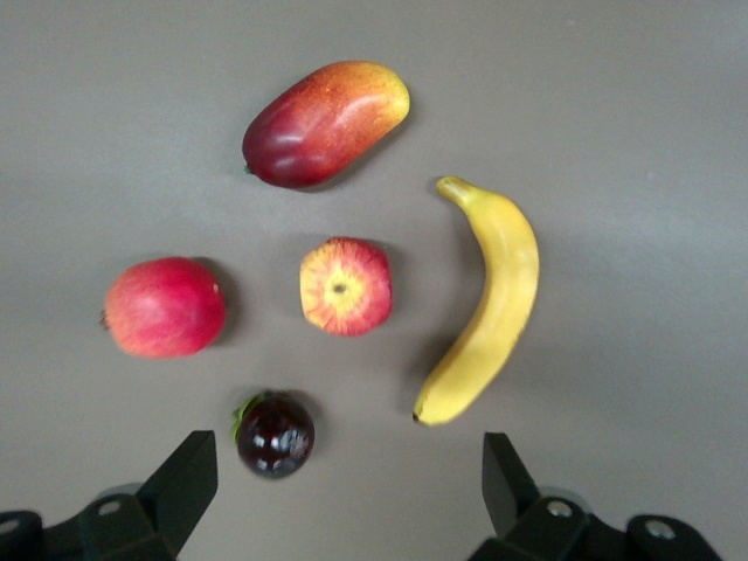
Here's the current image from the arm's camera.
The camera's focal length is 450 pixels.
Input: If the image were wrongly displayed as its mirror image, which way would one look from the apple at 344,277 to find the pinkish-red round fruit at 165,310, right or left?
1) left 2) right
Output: 2
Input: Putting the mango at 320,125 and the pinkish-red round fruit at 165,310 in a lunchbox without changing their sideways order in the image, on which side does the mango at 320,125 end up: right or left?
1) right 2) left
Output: 1
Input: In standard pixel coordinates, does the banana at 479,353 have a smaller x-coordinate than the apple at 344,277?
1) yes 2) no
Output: 2
